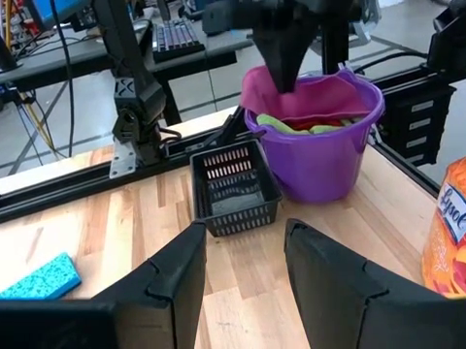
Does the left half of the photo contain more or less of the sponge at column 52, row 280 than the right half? more
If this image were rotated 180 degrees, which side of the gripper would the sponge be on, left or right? right
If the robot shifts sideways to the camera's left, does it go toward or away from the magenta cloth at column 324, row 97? away from
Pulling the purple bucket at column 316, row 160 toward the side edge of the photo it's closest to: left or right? right
